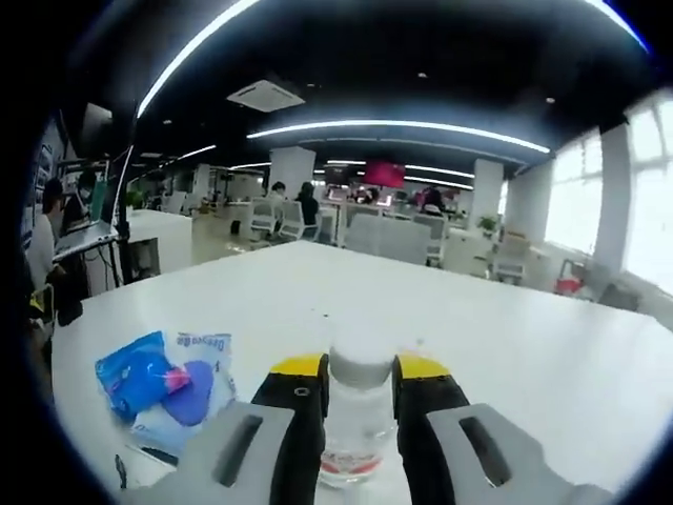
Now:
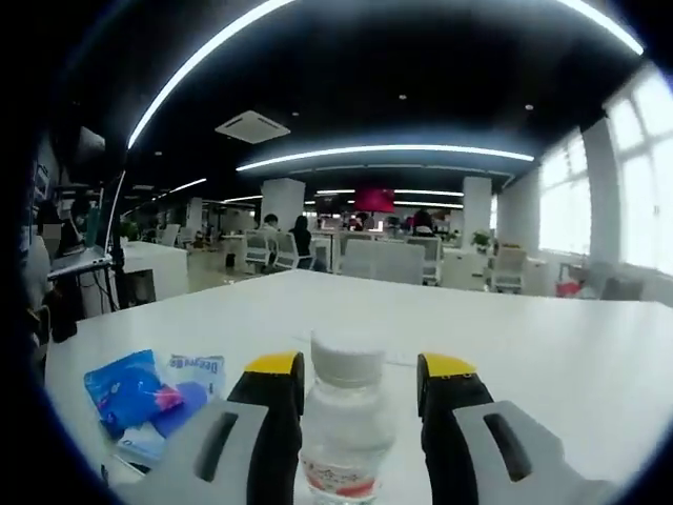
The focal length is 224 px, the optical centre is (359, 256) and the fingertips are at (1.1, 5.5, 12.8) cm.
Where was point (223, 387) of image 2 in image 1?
[229, 365]
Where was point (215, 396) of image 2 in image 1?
[221, 374]
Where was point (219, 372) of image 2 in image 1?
[225, 350]
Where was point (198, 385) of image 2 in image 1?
[205, 364]
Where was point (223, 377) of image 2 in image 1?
[229, 354]
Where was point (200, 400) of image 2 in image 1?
[207, 379]
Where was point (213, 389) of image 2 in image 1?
[220, 368]
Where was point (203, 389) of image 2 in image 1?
[210, 368]
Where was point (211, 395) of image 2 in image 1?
[218, 373]
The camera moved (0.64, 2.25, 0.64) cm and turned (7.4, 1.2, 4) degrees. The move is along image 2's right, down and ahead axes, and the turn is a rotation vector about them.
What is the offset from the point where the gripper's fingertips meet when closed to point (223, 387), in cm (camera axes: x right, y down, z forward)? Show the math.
Match in image 1: (229, 365)
Lens distortion: too large to triangulate
Depth by eye ≈ 22.1 cm
Right of the camera ≈ -18.3 cm
Down from the camera ≈ 17.7 cm
From the fingertips = (right, down, depth) − fingertips = (-18.3, 17.7, 22.1) − (1.1, 5.5, 12.8) = (-19.4, 12.2, 9.3) cm
If I closed now, would that point be between the fingertips? no
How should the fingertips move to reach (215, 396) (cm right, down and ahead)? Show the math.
Match in image 1: (221, 374)
Lens distortion: too large to triangulate
Depth by eye ≈ 20.0 cm
Right of the camera ≈ -18.5 cm
Down from the camera ≈ 18.0 cm
From the fingertips = (right, down, depth) − fingertips = (-18.5, 18.0, 20.0) − (1.1, 5.5, 12.8) = (-19.6, 12.5, 7.2) cm
If I closed now, would that point be between the fingertips? no
